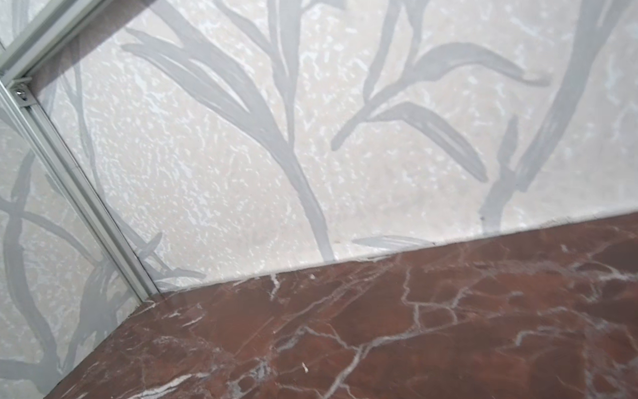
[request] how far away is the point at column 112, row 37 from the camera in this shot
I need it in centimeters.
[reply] approx. 45.4 cm
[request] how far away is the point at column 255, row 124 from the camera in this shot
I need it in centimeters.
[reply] approx. 44.0 cm
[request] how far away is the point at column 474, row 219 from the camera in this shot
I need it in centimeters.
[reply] approx. 39.4 cm
